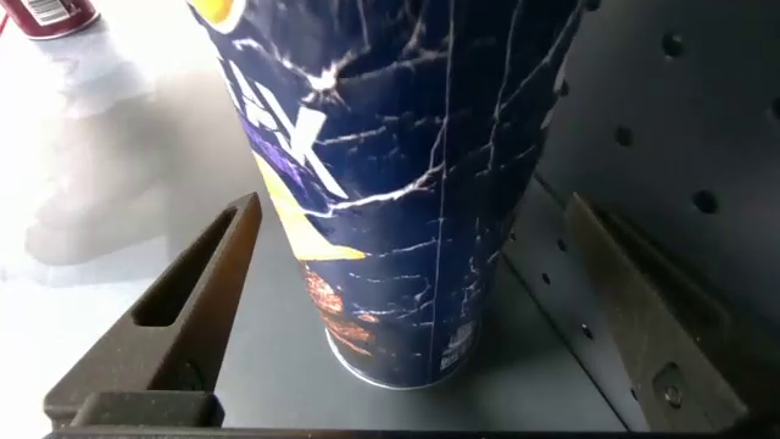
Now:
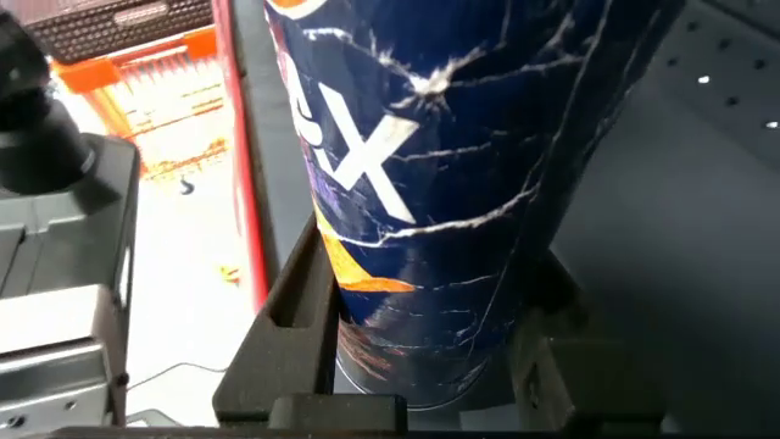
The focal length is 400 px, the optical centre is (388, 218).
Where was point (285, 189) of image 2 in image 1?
out of view
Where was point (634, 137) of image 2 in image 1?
hidden
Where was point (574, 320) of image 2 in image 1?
on the gripper
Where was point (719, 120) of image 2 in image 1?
hidden
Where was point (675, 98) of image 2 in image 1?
hidden
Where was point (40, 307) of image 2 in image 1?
out of view
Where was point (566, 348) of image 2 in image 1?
on the gripper
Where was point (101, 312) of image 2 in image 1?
out of view
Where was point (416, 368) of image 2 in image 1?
on the gripper
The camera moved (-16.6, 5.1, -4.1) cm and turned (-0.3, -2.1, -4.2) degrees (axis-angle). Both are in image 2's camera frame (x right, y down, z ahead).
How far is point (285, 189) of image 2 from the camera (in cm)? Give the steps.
Match in image 1: out of view, so can't triangulate
Depth: about 24.2 cm
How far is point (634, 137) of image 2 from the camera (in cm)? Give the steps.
Match in image 1: hidden, so can't triangulate
Depth: about 25.8 cm
